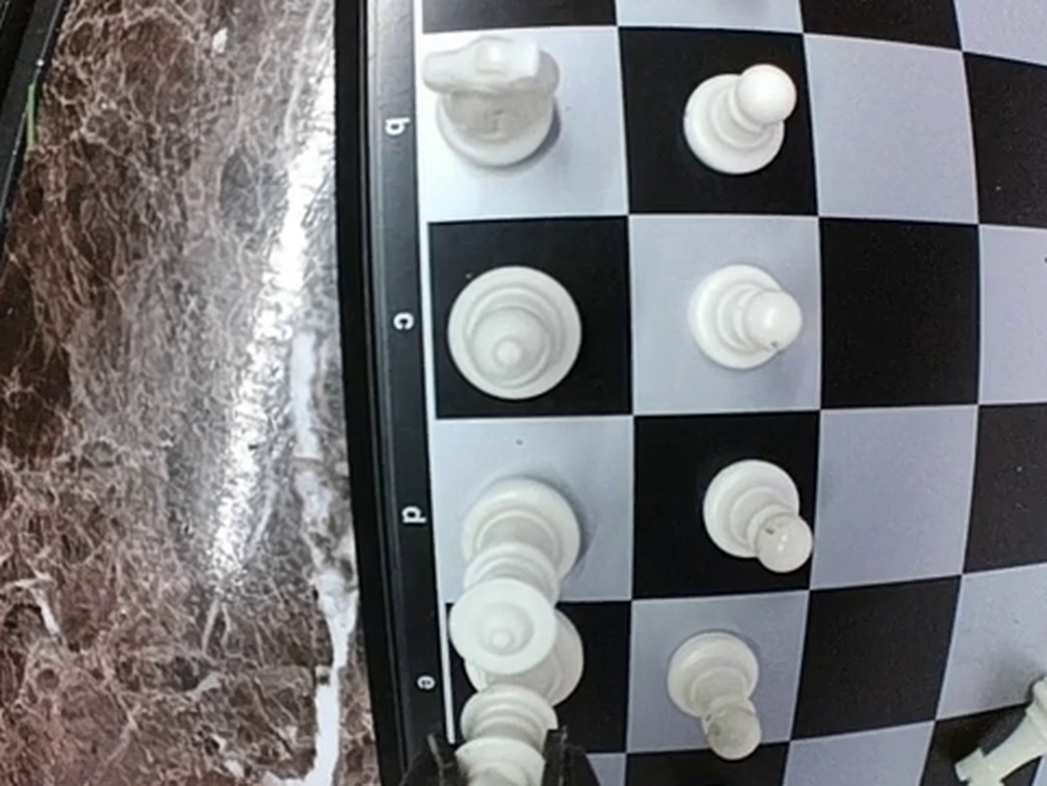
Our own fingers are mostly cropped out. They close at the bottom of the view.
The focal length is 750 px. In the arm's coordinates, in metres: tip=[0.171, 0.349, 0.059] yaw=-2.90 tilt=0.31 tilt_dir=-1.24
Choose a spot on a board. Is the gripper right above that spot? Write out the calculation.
Board: at (982, 203)
Going straight down, the gripper lands at: (504, 673)
Gap right in the image ≈ 0.084 m
Gap up in the image ≈ 0.082 m
Image right, in the arm's axes = (cos(yaw), sin(yaw)) = (cos(-2.90), sin(-2.90)) = (-0.971, -0.239)
Image up, in the arm's axes = (-sin(yaw), cos(yaw)) = (0.239, -0.971)
Move = gap right * image right + gap up * image up = 0.084 * (-0.971, -0.239) + 0.082 * (0.239, -0.971) = (-0.062, -0.100) m
Goal = tip + move = (0.171, 0.349) + (-0.062, -0.100) = (0.109, 0.249) m
Length of the move = sqrt((-0.062)^2 + (-0.100)^2) = 0.118 m
Lined up (within 0.02 m)? 0.118 >= 0.02, so no
